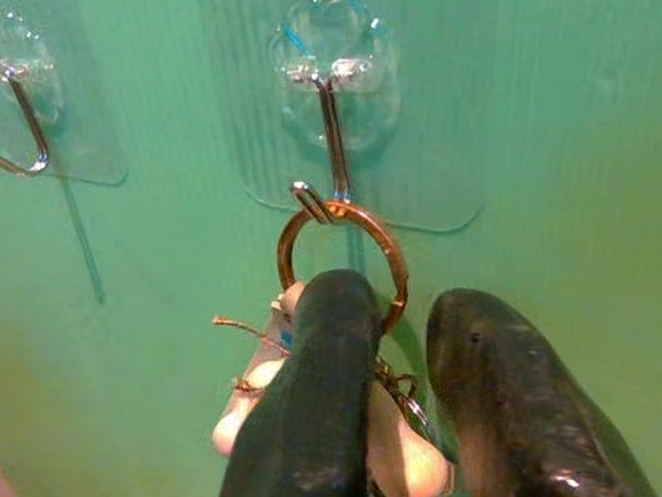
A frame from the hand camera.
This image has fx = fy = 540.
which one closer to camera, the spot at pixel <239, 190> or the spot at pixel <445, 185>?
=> the spot at pixel <445, 185>
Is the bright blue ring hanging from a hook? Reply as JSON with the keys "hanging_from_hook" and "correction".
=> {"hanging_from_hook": true, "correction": "The ring is copper-coloured, not bright blue."}
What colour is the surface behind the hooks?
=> The surface is green.
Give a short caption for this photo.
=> Gripper at a ring on a wall hook
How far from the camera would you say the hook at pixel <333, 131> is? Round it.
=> 0.11 m
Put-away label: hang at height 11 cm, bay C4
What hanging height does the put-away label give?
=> 11 cm
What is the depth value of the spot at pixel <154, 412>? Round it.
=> 0.20 m
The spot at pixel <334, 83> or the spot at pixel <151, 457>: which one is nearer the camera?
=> the spot at pixel <334, 83>
